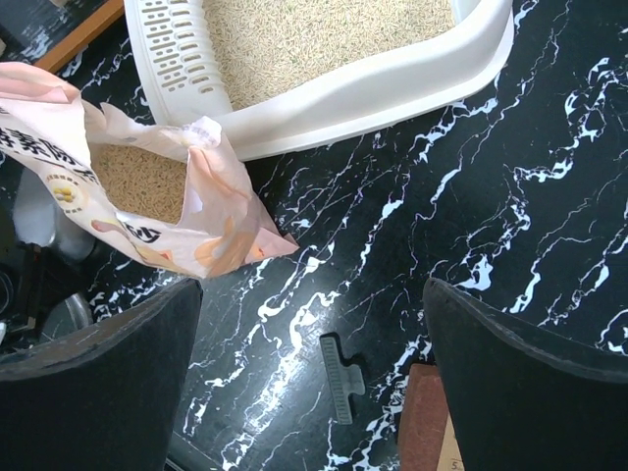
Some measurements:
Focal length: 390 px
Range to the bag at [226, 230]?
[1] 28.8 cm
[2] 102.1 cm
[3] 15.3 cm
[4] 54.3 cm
1
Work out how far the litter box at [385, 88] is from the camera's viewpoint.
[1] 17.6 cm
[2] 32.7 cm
2
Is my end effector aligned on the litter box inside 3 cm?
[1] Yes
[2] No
2
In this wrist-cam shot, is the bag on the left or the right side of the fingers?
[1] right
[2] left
2
